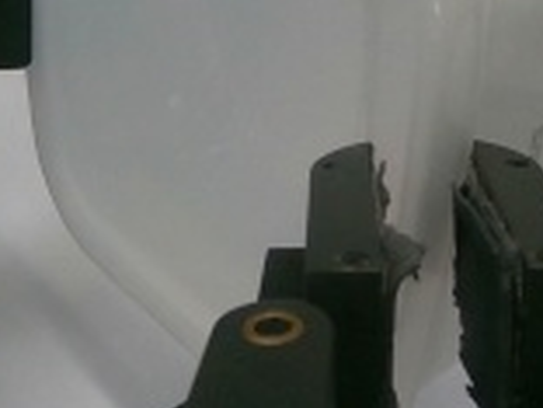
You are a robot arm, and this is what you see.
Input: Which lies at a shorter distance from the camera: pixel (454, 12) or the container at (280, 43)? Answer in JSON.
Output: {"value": "pixel (454, 12)"}
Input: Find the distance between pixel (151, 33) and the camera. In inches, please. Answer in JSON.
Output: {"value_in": 6.7}
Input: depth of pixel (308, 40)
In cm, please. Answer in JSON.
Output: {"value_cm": 12.8}
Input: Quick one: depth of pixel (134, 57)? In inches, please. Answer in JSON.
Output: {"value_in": 7.0}
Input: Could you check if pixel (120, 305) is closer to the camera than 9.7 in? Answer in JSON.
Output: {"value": false}
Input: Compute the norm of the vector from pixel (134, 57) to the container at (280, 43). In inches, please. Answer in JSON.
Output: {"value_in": 2.1}
